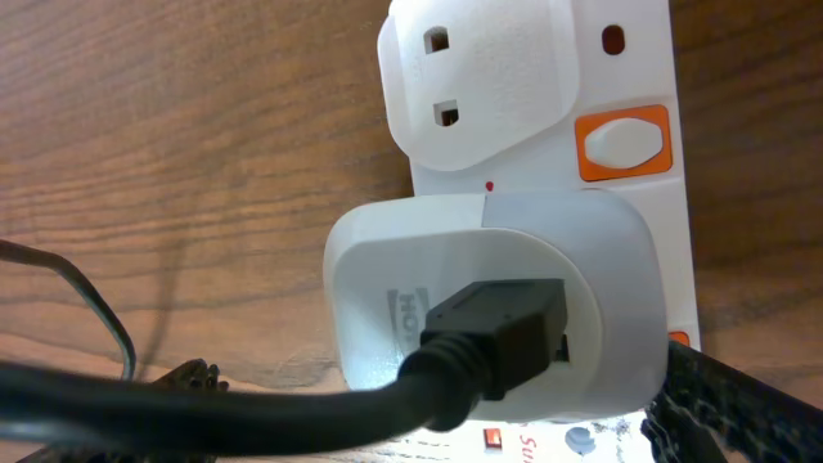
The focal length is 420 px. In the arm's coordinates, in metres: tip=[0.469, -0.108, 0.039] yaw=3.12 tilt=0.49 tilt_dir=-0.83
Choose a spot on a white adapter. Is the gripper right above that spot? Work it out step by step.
White adapter: at (530, 89)
Where the gripper would land: (406, 382)
Gap right in the picture ≈ 0.025 m
Gap up in the picture ≈ 0.068 m
Picture right, in the arm's axes = (cos(yaw), sin(yaw)) = (cos(3.12), sin(3.12)) = (-1.000, 0.022)
Picture up, in the arm's axes = (-sin(yaw), cos(yaw)) = (-0.022, -1.000)
Move = gap right × picture right + gap up × picture up = 0.025 × (-1.000, 0.022) + 0.068 × (-0.022, -1.000) = (-0.026, -0.067) m
Target = tip + move = (0.469, -0.108) + (-0.026, -0.067) = (0.443, -0.175) m
Distance to move = √((-0.026)² + (-0.067)²) = 0.072 m
Lined up (within 0.02 m)? 0.072 ≥ 0.02, so no
